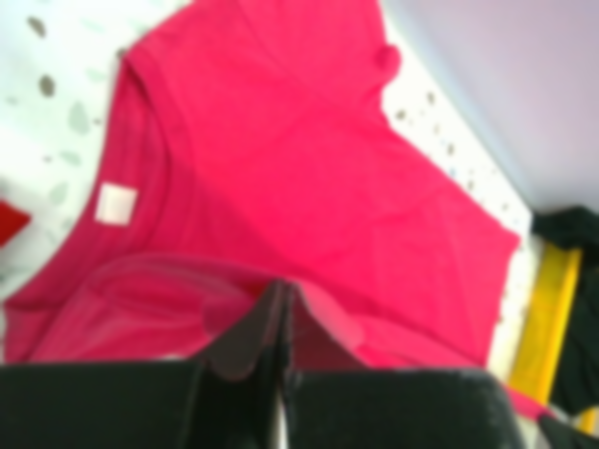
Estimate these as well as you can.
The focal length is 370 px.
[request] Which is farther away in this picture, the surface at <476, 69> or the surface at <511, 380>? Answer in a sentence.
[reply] The surface at <511, 380>, it's more distant.
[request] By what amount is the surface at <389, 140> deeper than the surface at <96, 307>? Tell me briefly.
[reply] Close to 6.9in.
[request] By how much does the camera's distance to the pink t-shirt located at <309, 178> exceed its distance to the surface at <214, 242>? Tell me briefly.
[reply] Something like 2.2in.
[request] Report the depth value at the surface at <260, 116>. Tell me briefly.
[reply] Approximately 13.0in.
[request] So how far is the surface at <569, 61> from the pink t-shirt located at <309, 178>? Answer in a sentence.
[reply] It comes to 13.4in.
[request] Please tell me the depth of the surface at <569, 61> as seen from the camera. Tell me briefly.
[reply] About 16.5in from the camera.
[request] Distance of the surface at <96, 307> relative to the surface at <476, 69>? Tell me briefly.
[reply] Close to 20.1in.
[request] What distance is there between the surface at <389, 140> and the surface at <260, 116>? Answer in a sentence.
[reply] My estimate is 6.5in.
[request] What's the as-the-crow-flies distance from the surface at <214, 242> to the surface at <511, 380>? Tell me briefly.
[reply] Straight line: 23.2in.
